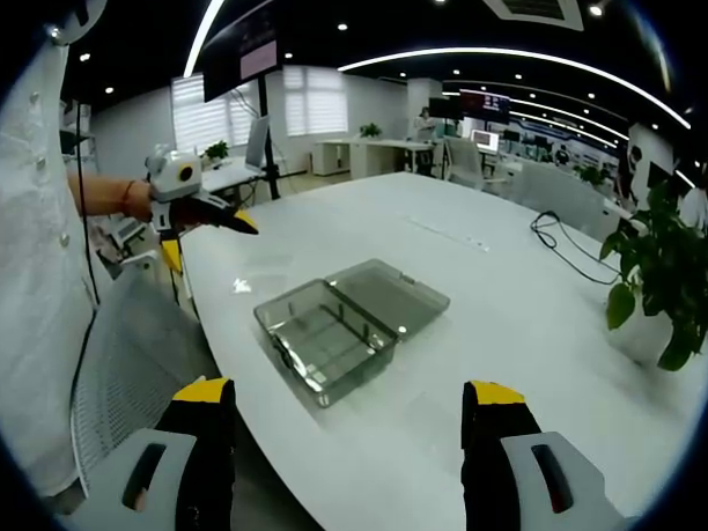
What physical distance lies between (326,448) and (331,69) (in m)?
6.21

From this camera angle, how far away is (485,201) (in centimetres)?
87.1

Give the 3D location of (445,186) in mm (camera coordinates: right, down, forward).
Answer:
(425, -367, 1042)

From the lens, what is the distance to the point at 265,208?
809mm

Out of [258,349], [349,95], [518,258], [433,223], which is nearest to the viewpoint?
[258,349]

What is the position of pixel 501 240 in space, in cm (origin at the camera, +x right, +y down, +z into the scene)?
(39.7, -7.2, 57.4)

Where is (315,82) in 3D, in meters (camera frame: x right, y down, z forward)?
(-0.823, -4.049, 4.273)

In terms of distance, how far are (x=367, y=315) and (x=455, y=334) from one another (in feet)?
0.43

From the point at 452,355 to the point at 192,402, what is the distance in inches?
11.61

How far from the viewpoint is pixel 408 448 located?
0.615 ft

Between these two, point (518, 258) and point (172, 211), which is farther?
point (518, 258)

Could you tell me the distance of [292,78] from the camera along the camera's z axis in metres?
3.97

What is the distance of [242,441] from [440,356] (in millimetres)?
257

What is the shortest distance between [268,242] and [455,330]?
0.46 metres

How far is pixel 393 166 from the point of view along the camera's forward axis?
4.03 meters

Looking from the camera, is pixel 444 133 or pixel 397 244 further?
pixel 444 133

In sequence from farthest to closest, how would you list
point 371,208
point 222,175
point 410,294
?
1. point 222,175
2. point 371,208
3. point 410,294

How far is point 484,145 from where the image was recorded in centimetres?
219.0

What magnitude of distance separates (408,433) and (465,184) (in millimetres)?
2087

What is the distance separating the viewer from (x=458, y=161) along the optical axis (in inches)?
74.07

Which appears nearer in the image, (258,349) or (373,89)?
(258,349)

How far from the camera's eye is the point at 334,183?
13.385 feet

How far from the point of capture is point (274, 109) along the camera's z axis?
13.436 ft
